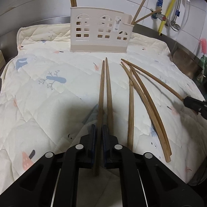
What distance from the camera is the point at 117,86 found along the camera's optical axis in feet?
0.616

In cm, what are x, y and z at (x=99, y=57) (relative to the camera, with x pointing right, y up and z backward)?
(-1.0, 12.8, -25.2)

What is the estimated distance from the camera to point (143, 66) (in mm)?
263

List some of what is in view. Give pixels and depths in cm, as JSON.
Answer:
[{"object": "beige utensil holder", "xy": [99, 31], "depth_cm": 22.2}, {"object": "quilted mat", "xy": [42, 95], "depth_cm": 14.6}]

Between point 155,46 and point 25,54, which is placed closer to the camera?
point 25,54

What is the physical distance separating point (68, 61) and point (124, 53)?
0.191 meters

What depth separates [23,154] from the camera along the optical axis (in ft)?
0.270

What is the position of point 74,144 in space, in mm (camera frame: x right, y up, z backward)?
(-35, -51, -110)

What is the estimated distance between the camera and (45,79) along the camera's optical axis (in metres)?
0.169

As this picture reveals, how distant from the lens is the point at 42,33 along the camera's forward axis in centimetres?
22.3

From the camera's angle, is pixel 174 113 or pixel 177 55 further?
pixel 177 55

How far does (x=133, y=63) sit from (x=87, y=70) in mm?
139

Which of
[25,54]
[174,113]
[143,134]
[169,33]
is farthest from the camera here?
[169,33]

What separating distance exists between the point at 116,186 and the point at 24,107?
178mm

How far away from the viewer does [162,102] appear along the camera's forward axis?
18.1 centimetres

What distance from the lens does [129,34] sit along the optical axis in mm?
250

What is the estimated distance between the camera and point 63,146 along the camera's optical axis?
105 mm

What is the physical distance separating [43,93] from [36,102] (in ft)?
0.072
